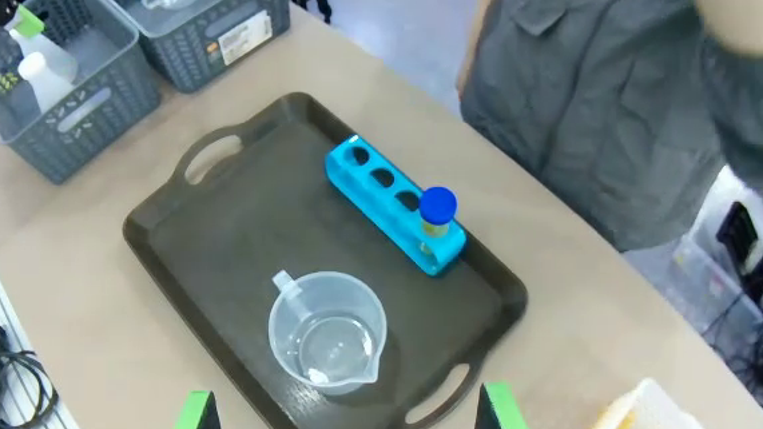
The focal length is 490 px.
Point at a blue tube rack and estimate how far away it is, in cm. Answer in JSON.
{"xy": [374, 185], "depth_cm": 49.6}
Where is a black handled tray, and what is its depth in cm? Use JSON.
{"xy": [265, 214], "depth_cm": 55.6}
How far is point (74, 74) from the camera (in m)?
0.667
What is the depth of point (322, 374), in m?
0.481
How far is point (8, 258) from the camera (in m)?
0.562
